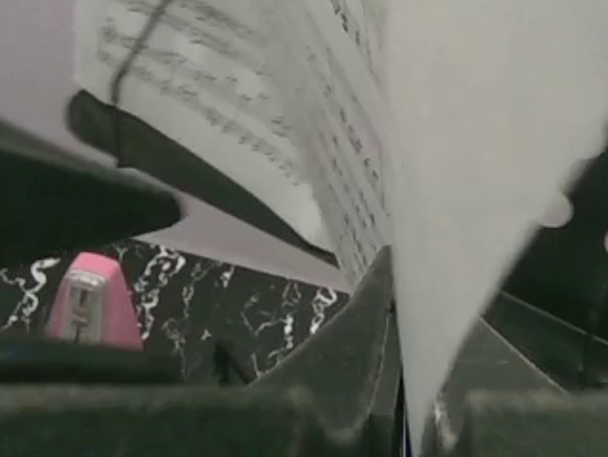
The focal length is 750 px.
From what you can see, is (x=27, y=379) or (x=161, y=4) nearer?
(x=27, y=379)

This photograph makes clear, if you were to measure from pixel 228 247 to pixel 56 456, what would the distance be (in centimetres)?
101.9

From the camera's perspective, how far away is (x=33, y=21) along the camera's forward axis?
0.908 m

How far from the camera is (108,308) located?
29.04 inches

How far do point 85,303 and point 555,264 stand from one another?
48.5cm

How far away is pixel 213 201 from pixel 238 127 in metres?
0.044

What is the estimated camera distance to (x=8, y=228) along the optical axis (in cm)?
28.5

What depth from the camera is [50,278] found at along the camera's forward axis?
3.218ft

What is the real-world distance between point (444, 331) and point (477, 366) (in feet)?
0.034

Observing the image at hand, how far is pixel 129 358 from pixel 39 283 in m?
0.793

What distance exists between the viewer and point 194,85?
1.409 feet

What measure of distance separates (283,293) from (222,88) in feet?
2.055

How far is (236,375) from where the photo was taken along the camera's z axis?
2.983 ft

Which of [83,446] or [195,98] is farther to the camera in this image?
[195,98]

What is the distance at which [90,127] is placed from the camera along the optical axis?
461mm

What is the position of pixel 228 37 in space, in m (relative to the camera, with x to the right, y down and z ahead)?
(-0.040, -0.102, 0.404)

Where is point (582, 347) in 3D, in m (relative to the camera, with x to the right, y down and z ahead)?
(0.144, 0.062, 0.380)

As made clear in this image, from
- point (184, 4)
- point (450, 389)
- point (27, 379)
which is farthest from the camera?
point (184, 4)

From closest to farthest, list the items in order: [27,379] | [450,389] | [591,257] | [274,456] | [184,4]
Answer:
[274,456], [450,389], [27,379], [591,257], [184,4]

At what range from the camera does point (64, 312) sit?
744 millimetres

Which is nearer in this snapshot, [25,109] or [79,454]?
[79,454]

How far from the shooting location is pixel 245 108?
417 millimetres

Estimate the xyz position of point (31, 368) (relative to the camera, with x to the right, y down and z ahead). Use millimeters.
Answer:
(-68, 35, 207)
